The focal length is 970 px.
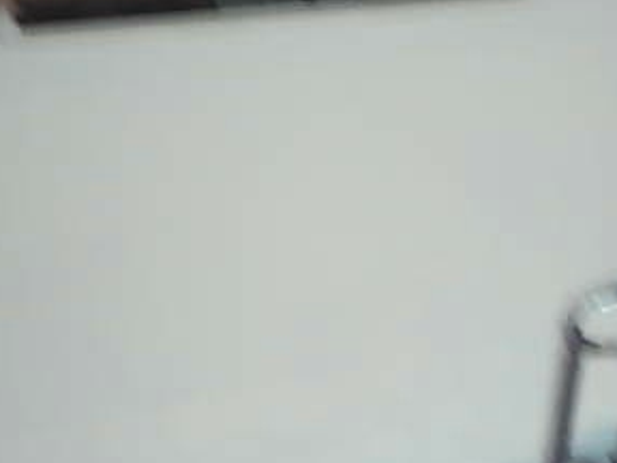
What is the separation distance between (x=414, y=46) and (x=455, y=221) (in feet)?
0.669

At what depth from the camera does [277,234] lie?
48.1 cm

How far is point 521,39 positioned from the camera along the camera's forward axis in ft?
2.228

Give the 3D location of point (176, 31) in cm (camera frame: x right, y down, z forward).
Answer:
(-9.0, -13.7, 66.1)

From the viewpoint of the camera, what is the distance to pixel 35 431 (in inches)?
14.70

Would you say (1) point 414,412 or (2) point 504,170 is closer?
(1) point 414,412

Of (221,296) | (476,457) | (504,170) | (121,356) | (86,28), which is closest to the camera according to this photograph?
(476,457)

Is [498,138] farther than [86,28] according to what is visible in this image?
No

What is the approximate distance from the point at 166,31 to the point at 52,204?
21.1cm

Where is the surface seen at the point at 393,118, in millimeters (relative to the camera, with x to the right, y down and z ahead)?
(51, -68, 581)

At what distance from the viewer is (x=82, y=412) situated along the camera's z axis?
1.252 ft

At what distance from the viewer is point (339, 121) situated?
575mm

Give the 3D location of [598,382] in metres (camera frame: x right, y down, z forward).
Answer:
(0.121, 0.063, 0.409)

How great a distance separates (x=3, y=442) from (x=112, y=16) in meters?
0.379

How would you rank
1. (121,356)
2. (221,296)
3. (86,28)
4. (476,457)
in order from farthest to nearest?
(86,28) > (221,296) > (121,356) > (476,457)

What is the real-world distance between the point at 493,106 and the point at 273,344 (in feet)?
0.841

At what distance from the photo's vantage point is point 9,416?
379 mm

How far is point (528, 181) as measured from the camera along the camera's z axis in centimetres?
53.4

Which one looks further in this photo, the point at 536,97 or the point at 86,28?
the point at 86,28

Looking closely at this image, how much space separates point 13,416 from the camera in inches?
14.91

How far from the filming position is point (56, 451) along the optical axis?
36.6 cm

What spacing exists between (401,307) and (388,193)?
3.63 inches

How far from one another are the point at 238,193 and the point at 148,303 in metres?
0.096
